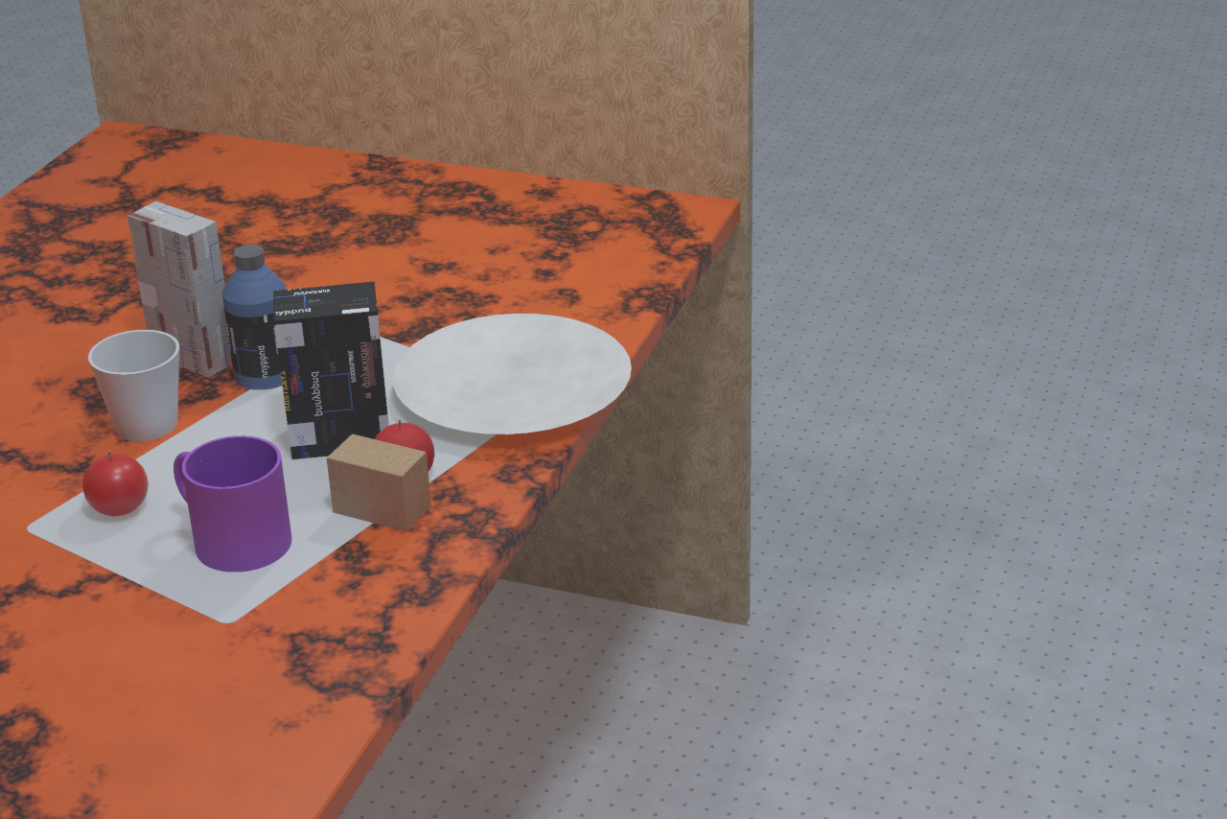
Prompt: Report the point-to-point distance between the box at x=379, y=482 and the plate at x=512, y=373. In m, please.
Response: 0.30 metres

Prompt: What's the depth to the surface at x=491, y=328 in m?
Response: 2.25 metres

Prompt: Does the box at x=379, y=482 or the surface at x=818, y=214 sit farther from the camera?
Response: the surface at x=818, y=214

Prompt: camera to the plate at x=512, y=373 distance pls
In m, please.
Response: 2.20 metres

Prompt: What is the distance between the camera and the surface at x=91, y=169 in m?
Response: 2.68 metres

